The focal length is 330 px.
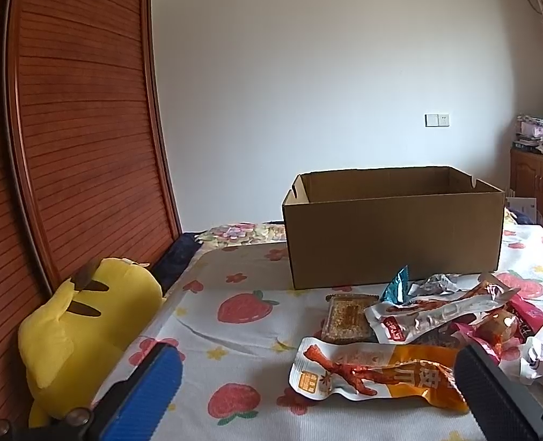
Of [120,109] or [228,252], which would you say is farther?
[120,109]

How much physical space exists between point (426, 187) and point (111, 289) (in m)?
0.665

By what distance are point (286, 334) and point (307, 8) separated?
2123 millimetres

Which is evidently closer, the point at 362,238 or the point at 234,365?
the point at 234,365

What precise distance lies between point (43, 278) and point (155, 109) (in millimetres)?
812

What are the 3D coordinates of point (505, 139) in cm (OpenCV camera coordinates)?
(161.2, -62.2, 185.6)

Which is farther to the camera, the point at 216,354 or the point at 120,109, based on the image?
the point at 120,109

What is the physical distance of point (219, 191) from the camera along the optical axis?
91.03 inches

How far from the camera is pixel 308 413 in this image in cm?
23.6

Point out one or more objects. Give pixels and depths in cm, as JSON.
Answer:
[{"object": "open cardboard box", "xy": [391, 228], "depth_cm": 39.9}, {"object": "orange chicken-feet packet", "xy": [376, 372], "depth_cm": 24.9}, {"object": "wooden louvred wardrobe", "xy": [70, 110], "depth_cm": 72.9}, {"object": "yellow plush toy", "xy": [80, 323], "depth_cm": 55.4}, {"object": "strawberry-print cloth", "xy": [237, 323], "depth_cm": 38.8}]

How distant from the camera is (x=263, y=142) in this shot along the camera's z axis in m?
2.159

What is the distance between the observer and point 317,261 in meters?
0.430

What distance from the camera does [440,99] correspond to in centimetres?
187.5

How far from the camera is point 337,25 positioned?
6.027ft

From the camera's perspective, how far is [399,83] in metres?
1.897

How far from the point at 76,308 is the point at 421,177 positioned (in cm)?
74.3

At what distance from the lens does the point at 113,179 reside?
3.058 ft

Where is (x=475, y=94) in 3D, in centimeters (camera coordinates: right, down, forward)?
(133.0, -90.2, 180.9)
